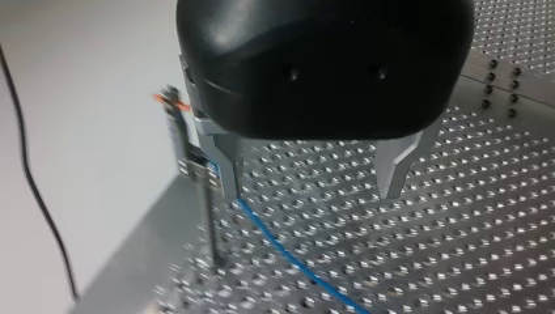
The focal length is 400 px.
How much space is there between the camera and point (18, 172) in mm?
365

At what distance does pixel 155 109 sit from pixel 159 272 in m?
0.19

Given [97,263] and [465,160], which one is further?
[465,160]

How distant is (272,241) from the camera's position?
0.33m

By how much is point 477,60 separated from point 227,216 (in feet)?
1.31

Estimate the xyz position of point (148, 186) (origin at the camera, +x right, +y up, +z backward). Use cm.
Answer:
(-12.1, -1.5, -36.1)

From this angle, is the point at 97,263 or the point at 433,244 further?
the point at 433,244

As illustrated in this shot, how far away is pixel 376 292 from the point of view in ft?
1.03

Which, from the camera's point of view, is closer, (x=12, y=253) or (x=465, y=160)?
(x=12, y=253)

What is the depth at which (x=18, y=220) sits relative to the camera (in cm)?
33.5

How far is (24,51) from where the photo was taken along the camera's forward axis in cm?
46.5

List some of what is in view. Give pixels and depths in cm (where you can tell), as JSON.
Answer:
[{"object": "post", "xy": [179, 148], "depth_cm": 21.9}, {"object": "blue cable", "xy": [288, 255]}]

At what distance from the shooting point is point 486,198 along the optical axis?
0.38 m

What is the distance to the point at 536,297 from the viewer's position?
0.32 metres

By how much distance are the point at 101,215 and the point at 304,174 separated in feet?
0.60

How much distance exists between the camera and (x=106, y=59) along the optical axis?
47.1cm

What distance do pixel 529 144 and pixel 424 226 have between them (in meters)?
0.18

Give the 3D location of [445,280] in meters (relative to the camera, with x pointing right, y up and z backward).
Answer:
(0.133, -0.091, -0.325)
